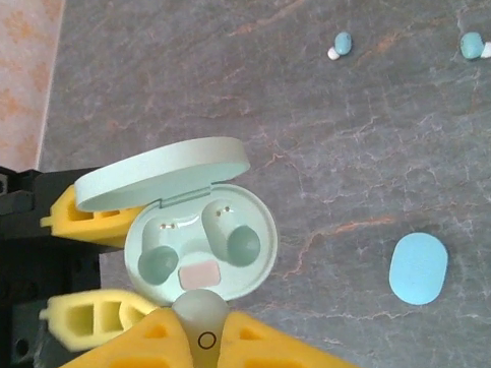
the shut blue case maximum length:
0.060 m
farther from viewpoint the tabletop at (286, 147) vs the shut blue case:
The tabletop
